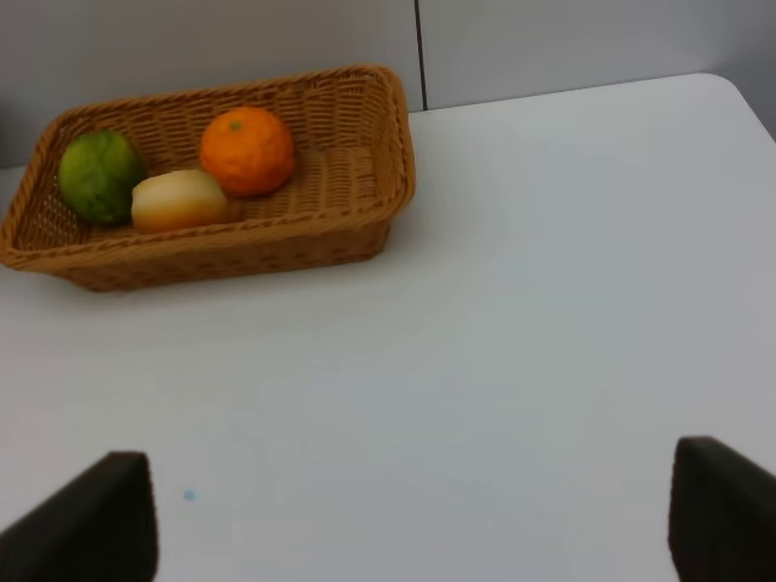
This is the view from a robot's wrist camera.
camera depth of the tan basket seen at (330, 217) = 0.486 m
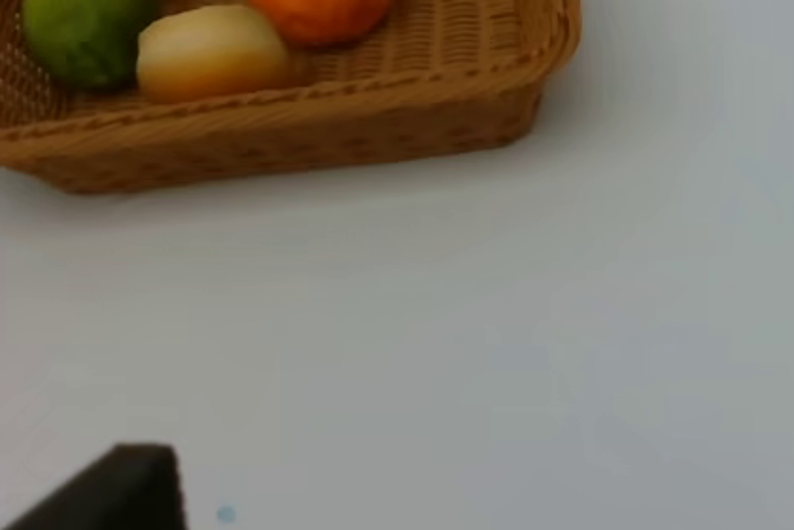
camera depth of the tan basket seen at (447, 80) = 0.485 m
